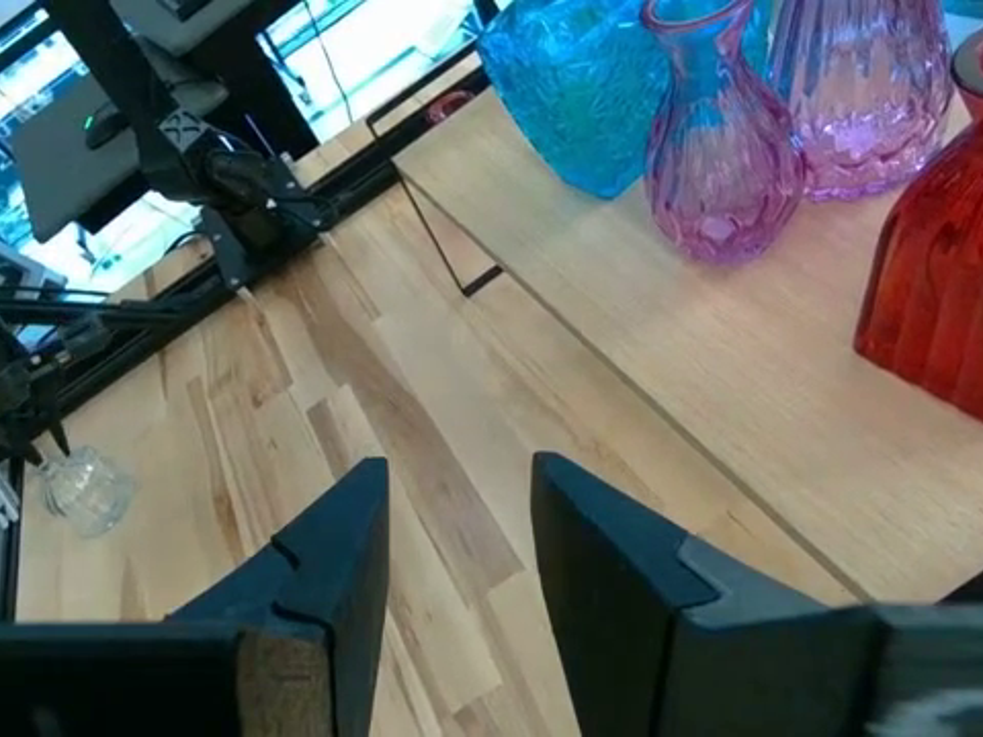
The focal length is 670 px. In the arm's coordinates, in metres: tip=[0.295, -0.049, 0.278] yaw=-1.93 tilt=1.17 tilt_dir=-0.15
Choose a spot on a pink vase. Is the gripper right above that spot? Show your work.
Pink vase: at (723, 172)
Where the gripper would land: below the picture
Gap right in the picture ~ 0.084 m
Gap up in the picture ~ 0.166 m
Picture right, in the arm's axes = (cos(yaw), sin(yaw)) = (cos(-1.93), sin(-1.93)) = (-0.352, -0.936)
Picture up, in the arm's axes = (-sin(yaw), cos(yaw)) = (0.936, -0.352)
Move = gap right * picture right + gap up * picture up = 0.084 * (-0.352, -0.936) + 0.166 * (0.936, -0.352) = (0.126, -0.137) m
Goal = tip + move = (0.295, -0.049) + (0.126, -0.137) = (0.421, -0.186) m
Distance to move = sqrt(0.126**2 + (-0.137)**2) = 0.186 m
Lined up (within 0.02 m)? 0.186 >= 0.02, so no
